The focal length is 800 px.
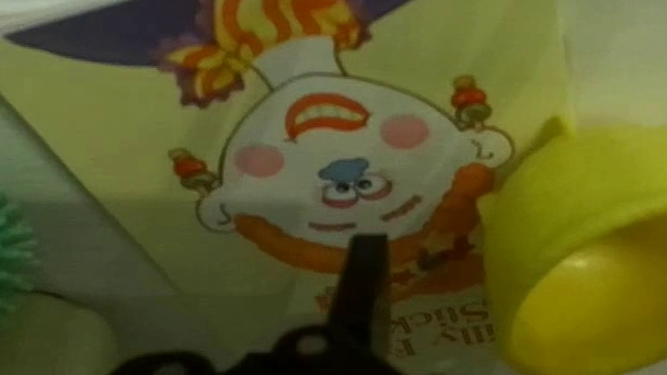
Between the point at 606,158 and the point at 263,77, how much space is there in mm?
68

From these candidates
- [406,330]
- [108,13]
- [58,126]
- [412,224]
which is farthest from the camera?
[406,330]

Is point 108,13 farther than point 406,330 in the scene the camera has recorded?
No

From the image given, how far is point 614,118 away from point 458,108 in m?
0.035

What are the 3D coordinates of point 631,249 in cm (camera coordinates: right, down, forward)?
(6.2, 1.3, 16.2)

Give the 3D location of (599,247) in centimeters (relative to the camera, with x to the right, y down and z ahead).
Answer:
(5.6, 1.3, 16.3)

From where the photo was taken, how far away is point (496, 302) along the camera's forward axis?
0.519 ft

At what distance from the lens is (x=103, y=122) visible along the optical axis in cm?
16.4

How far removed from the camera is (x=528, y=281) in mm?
146

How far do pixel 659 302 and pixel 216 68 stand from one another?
0.104m

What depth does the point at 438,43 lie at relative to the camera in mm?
148

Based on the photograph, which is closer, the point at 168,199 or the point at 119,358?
the point at 168,199

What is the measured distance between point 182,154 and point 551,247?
77mm

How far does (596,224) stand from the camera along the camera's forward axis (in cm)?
13.7

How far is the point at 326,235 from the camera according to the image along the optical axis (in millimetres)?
192

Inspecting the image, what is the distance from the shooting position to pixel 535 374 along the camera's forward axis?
0.167 m

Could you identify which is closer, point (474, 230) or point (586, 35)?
point (586, 35)

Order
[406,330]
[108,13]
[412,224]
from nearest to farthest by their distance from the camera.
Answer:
[108,13]
[412,224]
[406,330]

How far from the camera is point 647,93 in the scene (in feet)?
0.526

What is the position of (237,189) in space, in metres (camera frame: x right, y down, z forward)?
(-0.020, 0.000, 0.180)

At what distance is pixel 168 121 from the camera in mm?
164

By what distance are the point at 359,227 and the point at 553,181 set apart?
0.053 meters

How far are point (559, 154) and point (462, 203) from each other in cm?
3.1
